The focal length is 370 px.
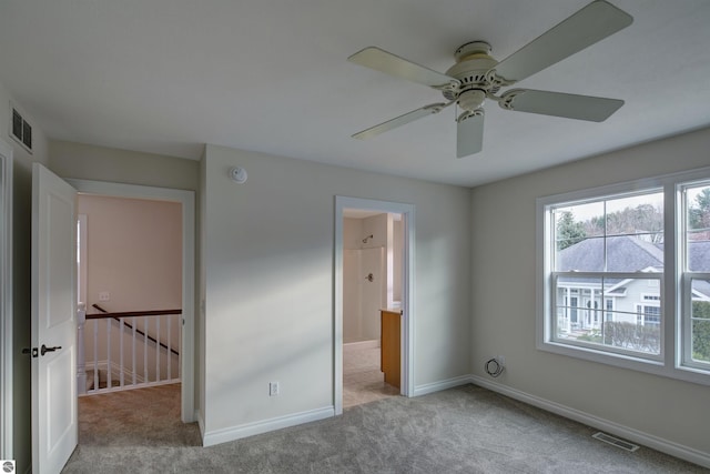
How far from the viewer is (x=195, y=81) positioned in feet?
6.58

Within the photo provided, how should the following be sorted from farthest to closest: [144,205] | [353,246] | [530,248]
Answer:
[353,246]
[144,205]
[530,248]

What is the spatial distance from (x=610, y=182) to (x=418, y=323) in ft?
7.52

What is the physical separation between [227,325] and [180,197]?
126 centimetres

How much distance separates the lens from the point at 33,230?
2205 mm

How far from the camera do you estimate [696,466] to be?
8.66 feet

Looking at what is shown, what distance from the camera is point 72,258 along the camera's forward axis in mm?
2834

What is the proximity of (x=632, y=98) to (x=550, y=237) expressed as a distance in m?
1.87

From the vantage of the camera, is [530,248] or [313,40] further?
[530,248]

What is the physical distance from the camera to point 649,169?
2.99 meters

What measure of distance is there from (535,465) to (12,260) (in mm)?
3668

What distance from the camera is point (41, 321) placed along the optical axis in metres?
2.27

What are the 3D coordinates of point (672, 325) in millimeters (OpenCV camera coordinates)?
(2422, 676, 2834)

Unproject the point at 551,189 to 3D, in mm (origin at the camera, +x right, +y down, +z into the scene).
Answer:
(1972, -478, 3725)

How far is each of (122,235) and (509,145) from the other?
4.94m

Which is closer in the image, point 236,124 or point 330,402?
point 236,124

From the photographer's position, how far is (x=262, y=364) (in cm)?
321

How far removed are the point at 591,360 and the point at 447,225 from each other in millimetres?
1943

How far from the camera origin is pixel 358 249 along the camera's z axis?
7.39m

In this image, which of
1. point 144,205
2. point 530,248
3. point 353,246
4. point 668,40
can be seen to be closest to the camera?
point 668,40

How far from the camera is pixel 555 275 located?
3.76 m

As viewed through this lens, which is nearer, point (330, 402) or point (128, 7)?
point (128, 7)

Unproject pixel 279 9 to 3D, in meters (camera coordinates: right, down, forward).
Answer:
(-0.29, -0.88, 1.44)
